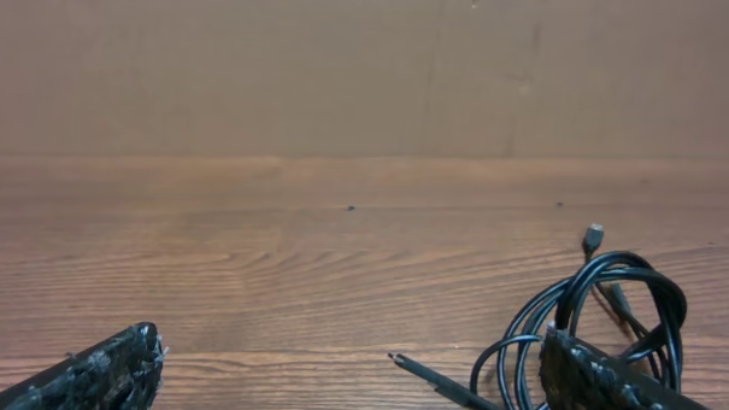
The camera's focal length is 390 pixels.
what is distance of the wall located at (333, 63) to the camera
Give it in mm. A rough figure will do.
560
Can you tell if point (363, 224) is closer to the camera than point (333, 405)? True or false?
false
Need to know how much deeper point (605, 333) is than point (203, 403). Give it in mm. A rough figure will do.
67
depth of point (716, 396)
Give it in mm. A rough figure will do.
278
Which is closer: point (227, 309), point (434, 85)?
point (227, 309)
